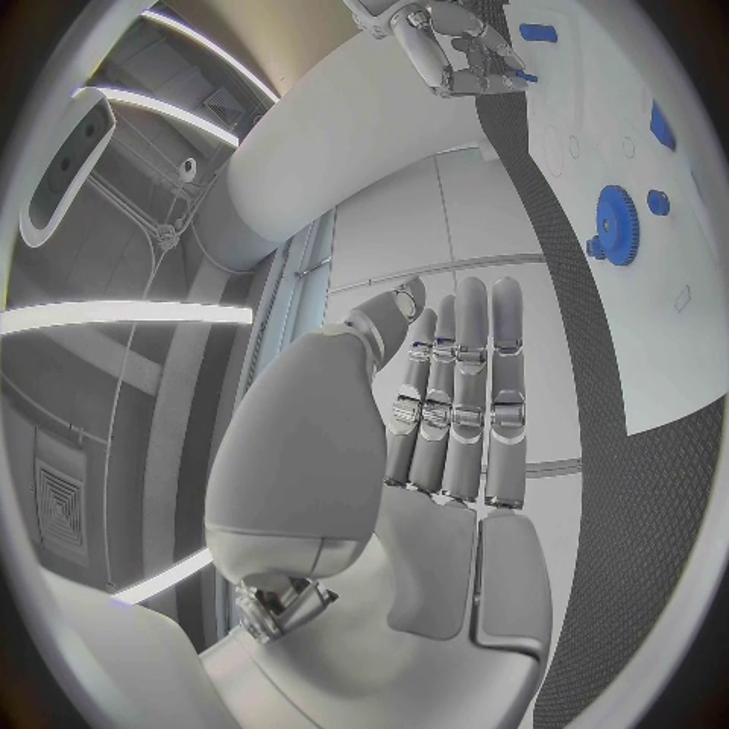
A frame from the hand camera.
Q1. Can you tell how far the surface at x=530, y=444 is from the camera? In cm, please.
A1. Estimated at 70.6cm.

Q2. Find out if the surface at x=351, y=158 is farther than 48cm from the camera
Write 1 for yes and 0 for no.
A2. 1

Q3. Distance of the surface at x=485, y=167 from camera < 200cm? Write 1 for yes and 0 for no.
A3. 1

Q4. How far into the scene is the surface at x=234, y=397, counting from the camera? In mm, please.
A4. It's about 1545mm away.

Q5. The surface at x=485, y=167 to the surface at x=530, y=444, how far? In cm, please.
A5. It comes to 147.0cm.

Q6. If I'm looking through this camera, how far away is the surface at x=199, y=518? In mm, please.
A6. Its depth is about 1336mm.

